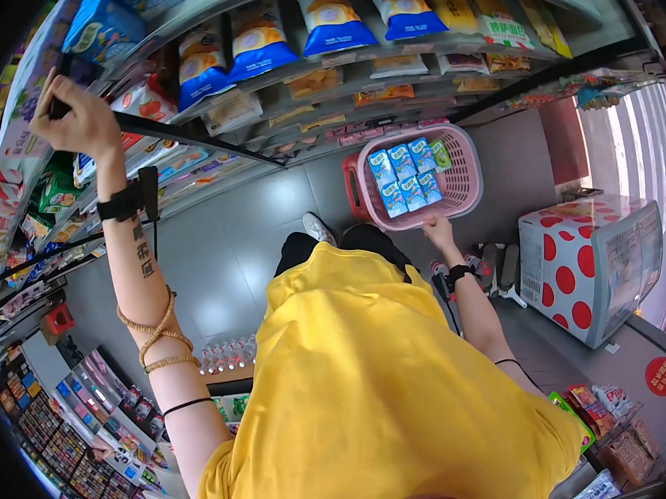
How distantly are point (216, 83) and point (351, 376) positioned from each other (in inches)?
17.64

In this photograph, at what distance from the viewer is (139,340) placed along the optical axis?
0.264 metres

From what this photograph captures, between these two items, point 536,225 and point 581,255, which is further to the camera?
point 536,225

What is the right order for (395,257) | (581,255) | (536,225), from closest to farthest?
1. (395,257)
2. (581,255)
3. (536,225)

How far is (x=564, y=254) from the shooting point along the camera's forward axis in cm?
101.5

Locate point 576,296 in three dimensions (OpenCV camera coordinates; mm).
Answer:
(1393, 286, 955)

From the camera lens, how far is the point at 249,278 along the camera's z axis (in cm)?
166.9

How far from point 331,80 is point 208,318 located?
5.983ft

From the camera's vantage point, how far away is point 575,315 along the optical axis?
0.962 m

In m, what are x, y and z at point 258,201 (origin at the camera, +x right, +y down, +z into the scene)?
(-0.468, -0.298, 1.542)

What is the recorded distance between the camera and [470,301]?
0.488 meters

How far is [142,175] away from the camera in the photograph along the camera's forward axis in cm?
26.5

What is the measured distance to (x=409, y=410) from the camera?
0.637 ft

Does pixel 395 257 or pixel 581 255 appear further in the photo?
pixel 581 255

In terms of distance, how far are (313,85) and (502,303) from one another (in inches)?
80.83

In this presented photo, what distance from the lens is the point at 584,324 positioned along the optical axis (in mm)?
873

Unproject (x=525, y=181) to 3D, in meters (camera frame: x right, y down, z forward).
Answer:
(1.403, -0.501, 1.444)

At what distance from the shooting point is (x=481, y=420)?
0.175 meters

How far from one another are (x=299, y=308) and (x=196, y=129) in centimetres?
47.9

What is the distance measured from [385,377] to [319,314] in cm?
14.7

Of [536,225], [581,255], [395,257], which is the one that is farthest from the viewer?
[536,225]

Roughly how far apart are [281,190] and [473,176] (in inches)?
43.38
